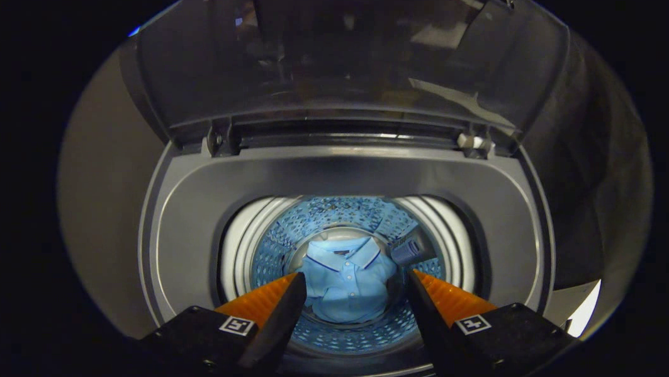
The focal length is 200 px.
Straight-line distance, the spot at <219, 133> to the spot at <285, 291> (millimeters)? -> 148 millimeters
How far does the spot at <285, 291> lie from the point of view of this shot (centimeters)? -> 11.9 centimeters
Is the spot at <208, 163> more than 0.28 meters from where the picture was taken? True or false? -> false
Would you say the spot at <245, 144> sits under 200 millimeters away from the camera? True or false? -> true
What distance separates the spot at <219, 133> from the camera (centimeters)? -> 14.4 centimeters
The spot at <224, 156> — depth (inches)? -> 5.7 inches
